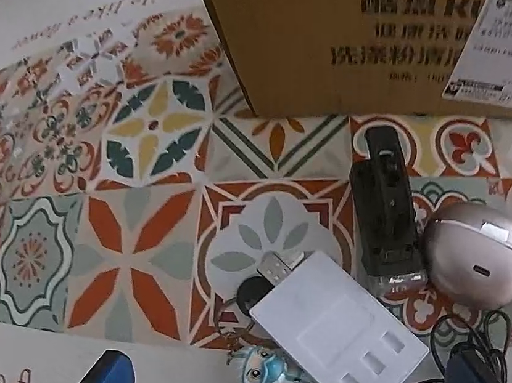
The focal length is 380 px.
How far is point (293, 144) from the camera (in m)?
0.224
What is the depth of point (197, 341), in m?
0.196
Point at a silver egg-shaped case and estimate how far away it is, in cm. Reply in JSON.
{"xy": [479, 256], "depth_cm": 16.0}
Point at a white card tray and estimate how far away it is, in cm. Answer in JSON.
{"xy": [338, 340], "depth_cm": 16.7}
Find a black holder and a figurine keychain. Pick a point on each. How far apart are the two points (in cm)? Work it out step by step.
Black holder: pixel (384, 210), depth ≈ 17.5 cm
Figurine keychain: pixel (279, 379), depth ≈ 16.2 cm
Offset in the image plane ≈ 9.1 cm
Depth offset = 17.5 - 16.2 = 1.3 cm
Straight-line distance = sqrt(offset in the image plane^2 + depth offset^2) = sqrt(9.1^2 + 1.3^2) = 9.2 cm
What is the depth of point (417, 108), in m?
0.209
